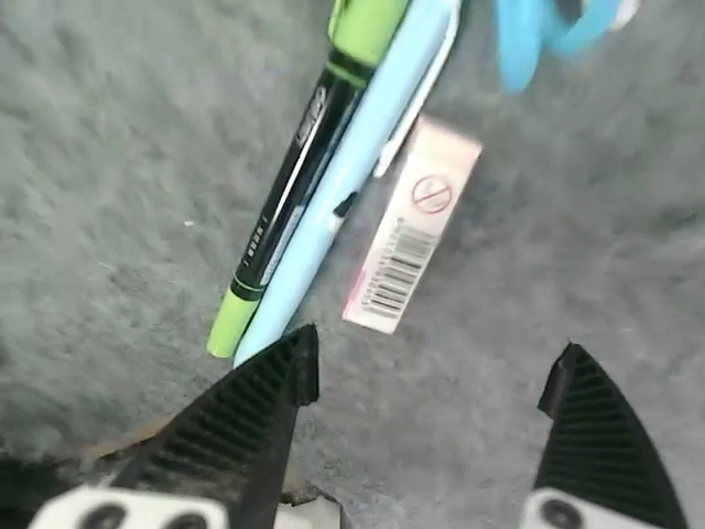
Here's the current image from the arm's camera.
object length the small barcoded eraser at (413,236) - 6 cm
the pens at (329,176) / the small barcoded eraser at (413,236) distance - 3 cm
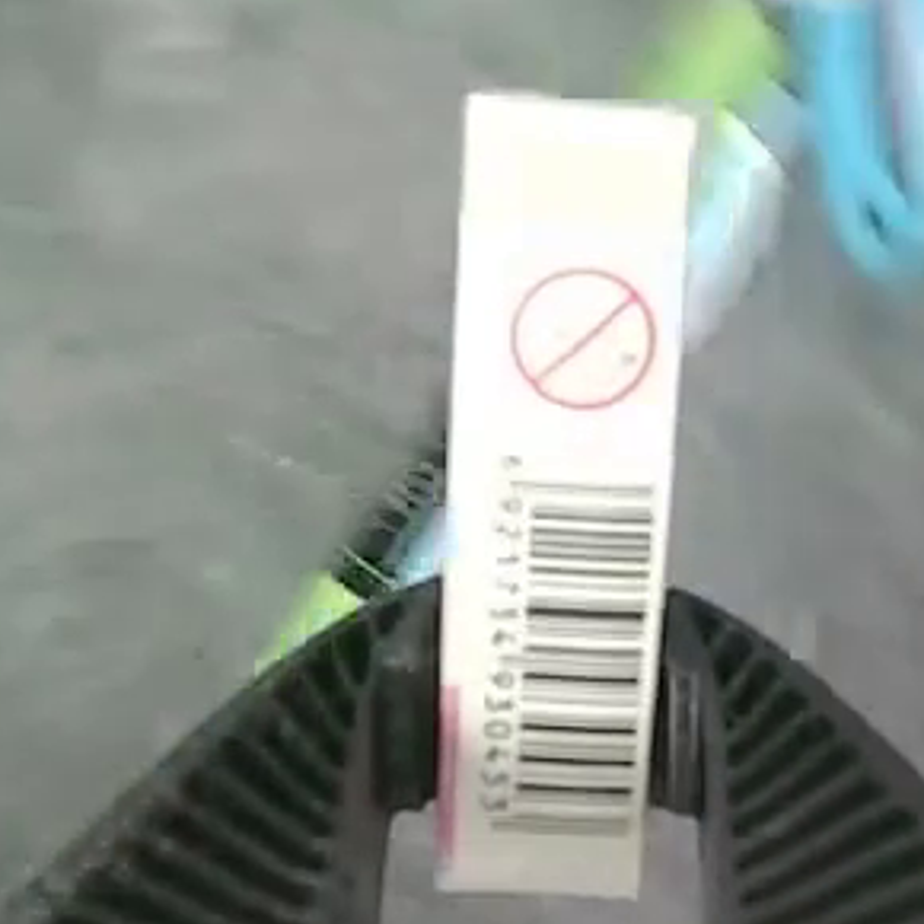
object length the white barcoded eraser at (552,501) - 7 cm
